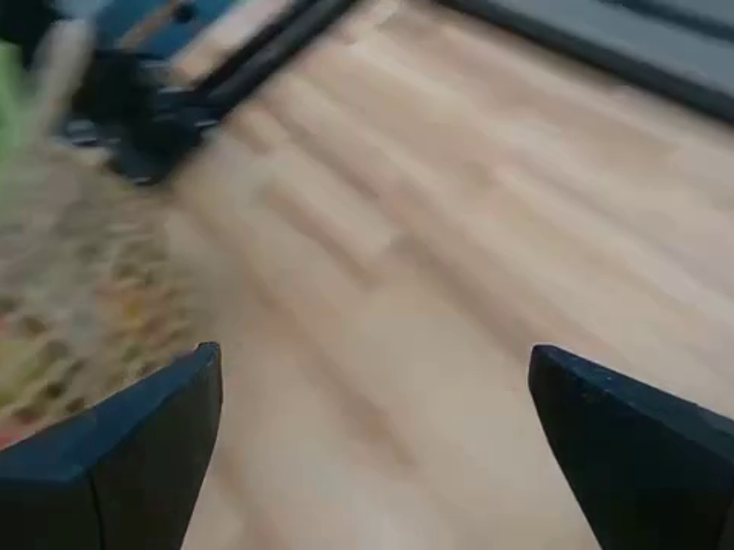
**Give an estimate of the distance between the point at x=643, y=257 and the point at x=303, y=277.
a) 1.368 m
b) 0.296 m
c) 2.940 m
d) 0.637 m**
b)

**Give an estimate of the distance between the point at x=5, y=307 and the point at x=551, y=38.
a) 2.448 m
b) 0.552 m
c) 5.155 m
d) 1.163 m**
b)

**Give an estimate of the distance between the point at x=242, y=320 and the point at x=587, y=390.
a) 0.828 m
b) 0.115 m
c) 0.429 m
d) 0.222 m**
c)

